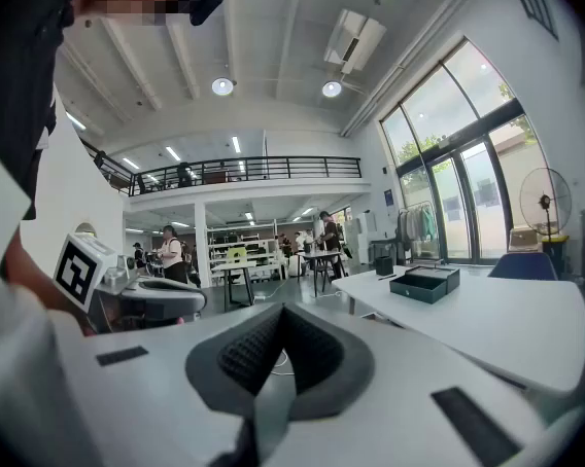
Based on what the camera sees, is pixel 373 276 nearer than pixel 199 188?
Yes

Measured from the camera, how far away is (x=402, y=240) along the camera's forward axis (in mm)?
3586

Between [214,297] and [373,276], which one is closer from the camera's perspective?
[373,276]

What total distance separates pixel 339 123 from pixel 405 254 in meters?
5.08

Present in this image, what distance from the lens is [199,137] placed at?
16.495 feet

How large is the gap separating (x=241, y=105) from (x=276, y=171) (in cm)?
294.5

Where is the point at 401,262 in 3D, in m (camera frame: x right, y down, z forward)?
(3.027, 0.839, 3.847)

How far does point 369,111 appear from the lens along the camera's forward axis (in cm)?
378.3

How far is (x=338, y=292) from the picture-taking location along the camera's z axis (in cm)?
288.3

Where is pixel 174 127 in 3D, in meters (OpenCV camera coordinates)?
(-4.180, -3.783, 3.944)

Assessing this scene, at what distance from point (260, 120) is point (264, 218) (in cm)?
397.3

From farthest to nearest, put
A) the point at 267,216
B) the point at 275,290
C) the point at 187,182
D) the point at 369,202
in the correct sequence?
1. the point at 267,216
2. the point at 369,202
3. the point at 187,182
4. the point at 275,290

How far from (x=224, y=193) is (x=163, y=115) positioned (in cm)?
441.8

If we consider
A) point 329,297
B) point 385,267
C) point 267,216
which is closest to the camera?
point 385,267

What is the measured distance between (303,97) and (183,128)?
4.40 meters

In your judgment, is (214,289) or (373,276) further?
(214,289)

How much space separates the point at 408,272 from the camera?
732mm

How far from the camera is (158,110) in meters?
3.61

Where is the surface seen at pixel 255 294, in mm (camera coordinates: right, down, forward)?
(-792, 1357, 3243)

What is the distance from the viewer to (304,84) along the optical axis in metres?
3.85

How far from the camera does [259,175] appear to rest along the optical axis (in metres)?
4.51

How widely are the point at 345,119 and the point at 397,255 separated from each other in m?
5.25

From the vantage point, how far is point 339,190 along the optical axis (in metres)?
4.56
